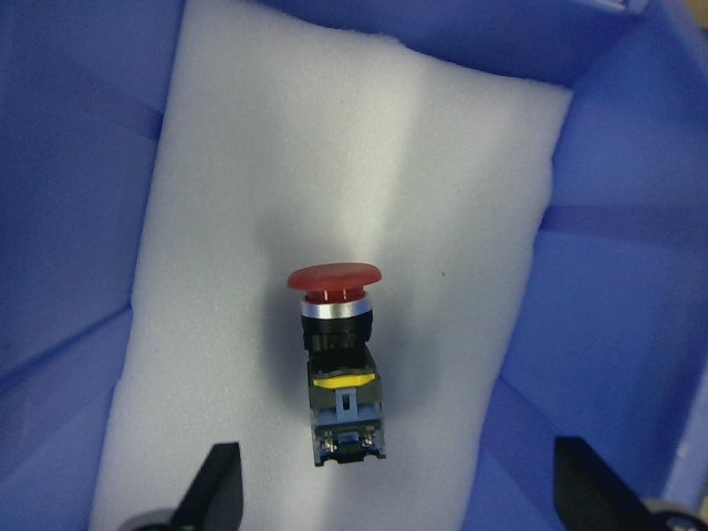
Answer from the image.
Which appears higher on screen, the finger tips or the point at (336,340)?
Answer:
In the photo, the point at (336,340) appears higher than the finger tips.
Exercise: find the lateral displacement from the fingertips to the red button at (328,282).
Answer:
Estimate: 2.3 centimeters to the left.
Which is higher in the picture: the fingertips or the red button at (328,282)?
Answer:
In the picture, the red button at (328,282) appears higher than the fingertips.
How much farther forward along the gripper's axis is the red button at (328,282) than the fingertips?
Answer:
5.2 centimeters.
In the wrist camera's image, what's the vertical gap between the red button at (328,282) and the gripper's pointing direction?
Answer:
Around 4.5 centimeters up, I think.
